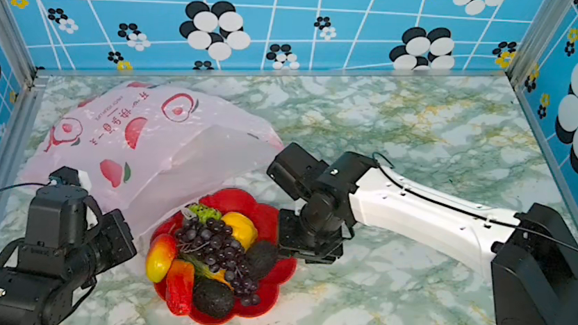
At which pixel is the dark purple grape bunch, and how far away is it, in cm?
(210, 239), 84.9 cm
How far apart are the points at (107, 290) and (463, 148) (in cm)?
77.3
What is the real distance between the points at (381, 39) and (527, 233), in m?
0.746
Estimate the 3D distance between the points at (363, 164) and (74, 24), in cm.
79.5
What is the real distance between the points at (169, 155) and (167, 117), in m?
0.081
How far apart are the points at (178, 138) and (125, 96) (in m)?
0.131
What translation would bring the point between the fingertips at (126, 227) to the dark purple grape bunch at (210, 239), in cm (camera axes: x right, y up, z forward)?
12.2, -3.8, 8.1
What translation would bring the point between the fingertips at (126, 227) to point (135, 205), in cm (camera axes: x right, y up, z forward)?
-0.8, 1.6, 10.4
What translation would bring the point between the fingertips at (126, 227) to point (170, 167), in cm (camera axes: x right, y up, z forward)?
4.9, 7.9, 12.6
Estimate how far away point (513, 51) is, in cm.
121.4
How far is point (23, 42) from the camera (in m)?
1.200
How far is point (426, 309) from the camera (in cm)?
87.9
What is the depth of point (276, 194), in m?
1.020
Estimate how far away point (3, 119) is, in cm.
118.4
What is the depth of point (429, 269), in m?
0.922
